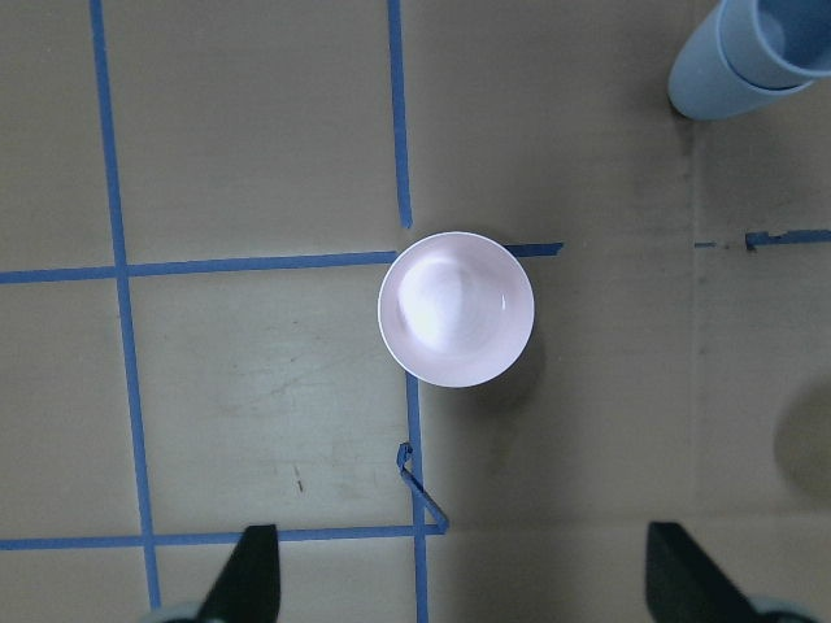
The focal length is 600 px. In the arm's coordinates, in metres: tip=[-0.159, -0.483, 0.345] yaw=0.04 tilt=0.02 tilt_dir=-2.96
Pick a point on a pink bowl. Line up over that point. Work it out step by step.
Pink bowl: at (455, 310)
Spot straight below the gripper: (442, 338)
Offset right in the image ≈ 0.011 m
Offset up in the image ≈ 0.023 m
Image right, in the arm's axes = (cos(yaw), sin(yaw)) = (cos(0.04), sin(0.04)) = (0.999, 0.040)
Image up, in the arm's axes = (-sin(yaw), cos(yaw)) = (-0.040, 0.999)
Move = offset right × image right + offset up × image up = 0.011 × (0.999, 0.040) + 0.023 × (-0.040, 0.999) = (0.010, 0.023) m
Target = tip + move = (-0.159, -0.483) + (0.010, 0.023) = (-0.149, -0.460) m
Length of the move = √(0.010² + 0.023²) = 0.025 m
Lined up already (within 0.02 m)? 0.025 ≥ 0.02, so no
